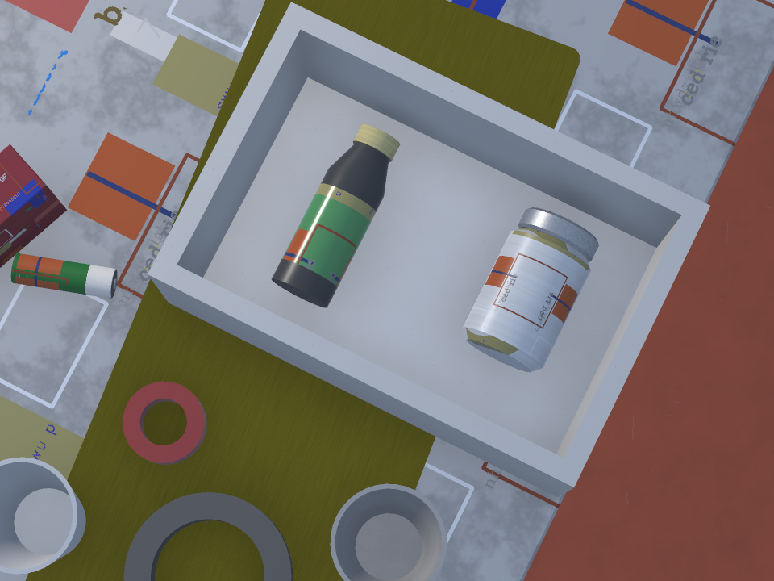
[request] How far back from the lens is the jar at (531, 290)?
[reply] 129 cm
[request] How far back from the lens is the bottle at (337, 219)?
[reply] 131 cm
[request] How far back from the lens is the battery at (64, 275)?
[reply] 133 cm
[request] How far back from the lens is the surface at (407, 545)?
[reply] 132 cm
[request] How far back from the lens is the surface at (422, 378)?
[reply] 134 cm
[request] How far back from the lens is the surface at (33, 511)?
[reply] 132 cm
